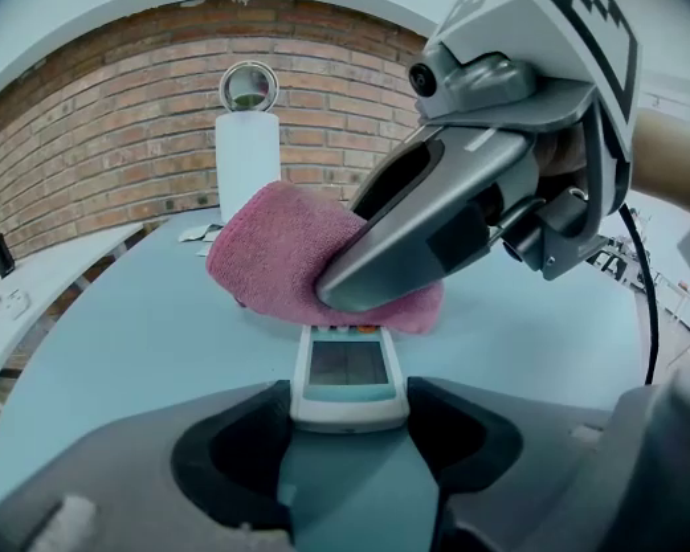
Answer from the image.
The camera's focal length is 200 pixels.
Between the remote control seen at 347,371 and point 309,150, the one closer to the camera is the remote control seen at 347,371.
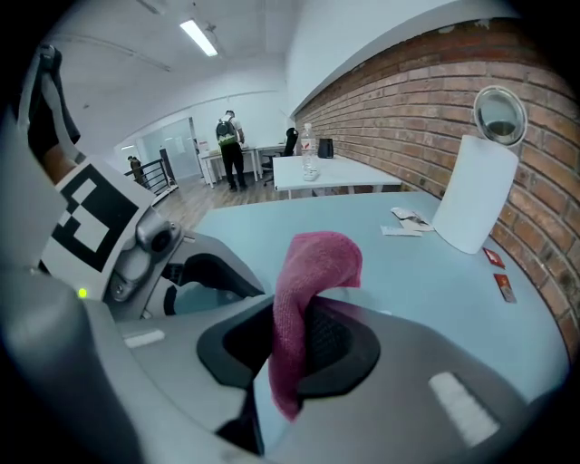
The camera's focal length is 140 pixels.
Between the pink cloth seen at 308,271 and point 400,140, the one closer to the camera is the pink cloth seen at 308,271.
